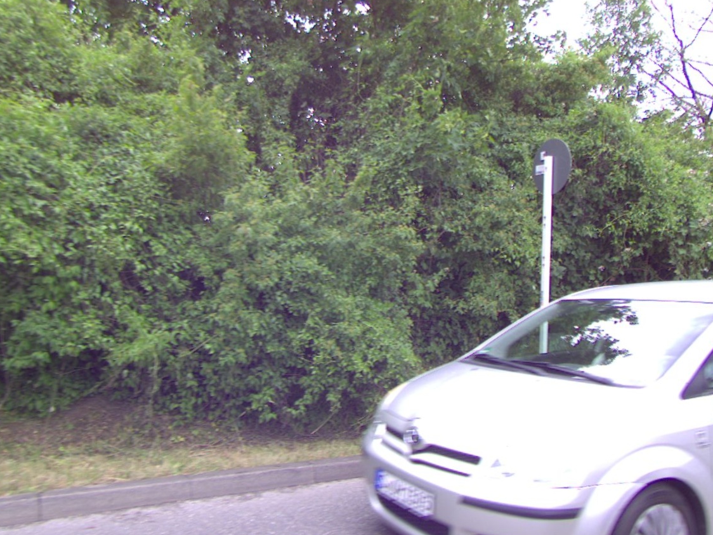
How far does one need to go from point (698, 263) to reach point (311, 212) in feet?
22.9

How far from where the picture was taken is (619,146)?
902cm

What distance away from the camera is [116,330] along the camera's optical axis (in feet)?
18.7

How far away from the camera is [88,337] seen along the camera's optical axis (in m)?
5.32

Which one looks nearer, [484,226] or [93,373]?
[93,373]

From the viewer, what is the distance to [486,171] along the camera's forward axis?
8.82 meters

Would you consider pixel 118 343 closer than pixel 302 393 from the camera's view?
Yes

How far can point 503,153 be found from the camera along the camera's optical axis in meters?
9.20

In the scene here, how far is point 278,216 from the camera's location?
623cm

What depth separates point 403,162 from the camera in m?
7.54

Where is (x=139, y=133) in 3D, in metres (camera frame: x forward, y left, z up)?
(6.55, 2.31, 1.37)

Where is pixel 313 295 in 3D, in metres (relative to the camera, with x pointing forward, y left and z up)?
(6.16, 0.44, -0.27)

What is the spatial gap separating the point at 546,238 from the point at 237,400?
4.98 metres

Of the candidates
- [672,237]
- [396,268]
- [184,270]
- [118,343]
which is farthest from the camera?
[672,237]

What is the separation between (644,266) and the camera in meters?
10.5

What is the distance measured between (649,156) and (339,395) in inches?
226

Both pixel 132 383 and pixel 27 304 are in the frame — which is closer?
pixel 27 304

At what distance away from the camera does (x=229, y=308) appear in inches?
216

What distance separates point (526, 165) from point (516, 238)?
127 centimetres

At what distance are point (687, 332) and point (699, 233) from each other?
5.41 metres

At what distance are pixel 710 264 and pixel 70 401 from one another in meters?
9.67

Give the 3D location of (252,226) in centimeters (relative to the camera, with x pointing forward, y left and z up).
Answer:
(557, 94, 35)

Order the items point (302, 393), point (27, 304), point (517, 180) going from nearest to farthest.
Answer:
point (27, 304) → point (302, 393) → point (517, 180)
